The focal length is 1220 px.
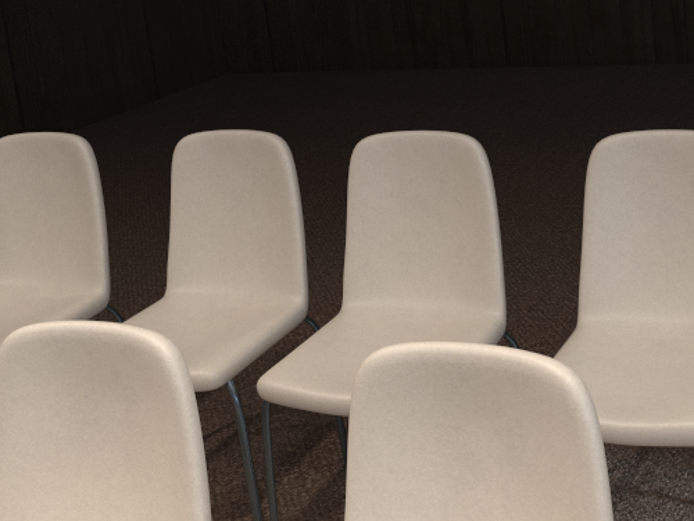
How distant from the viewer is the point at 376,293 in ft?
10.1

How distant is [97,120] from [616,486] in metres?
5.93

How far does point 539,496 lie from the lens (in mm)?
1702

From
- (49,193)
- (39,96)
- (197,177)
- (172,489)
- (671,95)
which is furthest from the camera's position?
(39,96)

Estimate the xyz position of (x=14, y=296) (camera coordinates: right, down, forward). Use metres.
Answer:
(-0.92, 0.09, 3.59)

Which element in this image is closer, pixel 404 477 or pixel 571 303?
pixel 404 477

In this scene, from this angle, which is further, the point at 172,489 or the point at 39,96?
the point at 39,96

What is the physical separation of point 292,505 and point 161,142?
14.8 ft

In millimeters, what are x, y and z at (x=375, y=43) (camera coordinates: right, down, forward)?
(199, -1563, 8734)

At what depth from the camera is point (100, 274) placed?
3463 millimetres

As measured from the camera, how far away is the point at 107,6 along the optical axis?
27.1ft

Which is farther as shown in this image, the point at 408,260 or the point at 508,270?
the point at 508,270

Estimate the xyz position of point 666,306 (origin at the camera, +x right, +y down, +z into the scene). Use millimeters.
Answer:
(719, 106, 2721)

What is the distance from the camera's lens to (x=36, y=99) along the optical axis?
25.6 ft

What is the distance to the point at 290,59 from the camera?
9139mm

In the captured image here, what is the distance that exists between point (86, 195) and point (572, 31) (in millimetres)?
5190

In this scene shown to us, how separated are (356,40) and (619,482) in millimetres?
6186

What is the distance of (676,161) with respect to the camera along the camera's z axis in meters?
2.65

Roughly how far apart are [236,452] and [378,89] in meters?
4.92

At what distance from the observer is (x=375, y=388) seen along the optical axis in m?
1.77

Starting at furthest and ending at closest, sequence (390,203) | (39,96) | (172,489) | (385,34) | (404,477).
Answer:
(385,34) → (39,96) → (390,203) → (172,489) → (404,477)

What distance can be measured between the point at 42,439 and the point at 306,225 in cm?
336

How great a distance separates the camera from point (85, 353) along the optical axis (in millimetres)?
2018
